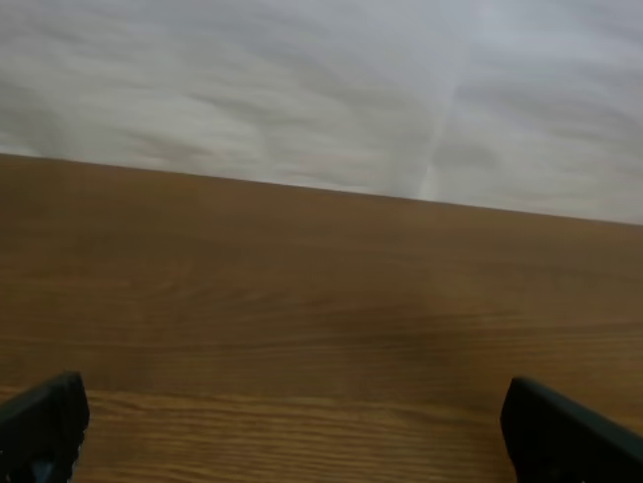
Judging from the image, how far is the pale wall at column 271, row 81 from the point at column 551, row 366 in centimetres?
roughly 44.8 cm
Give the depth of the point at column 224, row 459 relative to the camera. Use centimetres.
roughly 25.7 cm
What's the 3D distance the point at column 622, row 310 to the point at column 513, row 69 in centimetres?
roughly 32.7 cm
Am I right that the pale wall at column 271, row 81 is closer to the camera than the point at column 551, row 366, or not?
no
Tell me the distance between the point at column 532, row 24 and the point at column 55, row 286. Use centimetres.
roughly 62.3 cm
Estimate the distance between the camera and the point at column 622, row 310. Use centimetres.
roughly 50.0 cm
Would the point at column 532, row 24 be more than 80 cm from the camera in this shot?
no
